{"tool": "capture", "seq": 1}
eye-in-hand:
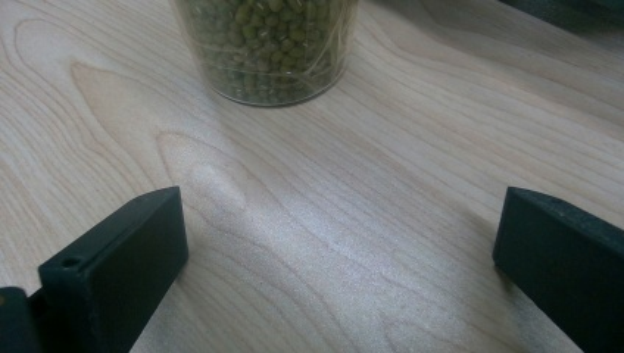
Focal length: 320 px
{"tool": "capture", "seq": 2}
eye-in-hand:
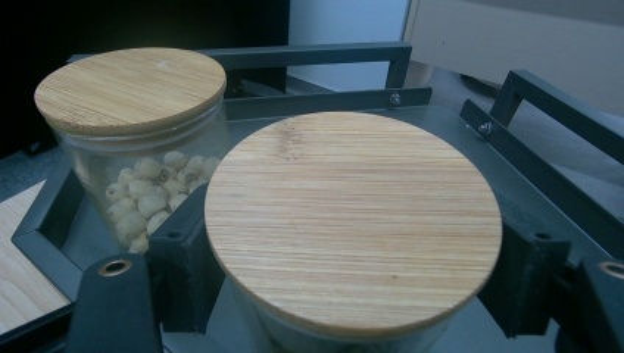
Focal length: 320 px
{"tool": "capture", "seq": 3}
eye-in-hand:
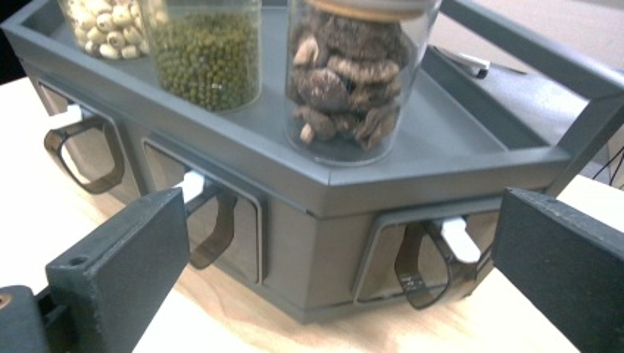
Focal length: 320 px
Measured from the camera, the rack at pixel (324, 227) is 13.8 centimetres away.
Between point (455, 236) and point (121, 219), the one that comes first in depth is point (121, 219).
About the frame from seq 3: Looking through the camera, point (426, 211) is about 14.6 centimetres away.
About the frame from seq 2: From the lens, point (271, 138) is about 7.4 centimetres away.
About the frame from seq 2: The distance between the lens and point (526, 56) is 118.3 centimetres.
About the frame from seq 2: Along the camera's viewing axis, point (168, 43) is 141.6 centimetres out.
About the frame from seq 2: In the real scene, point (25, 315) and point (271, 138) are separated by 30.7 centimetres, point to point.
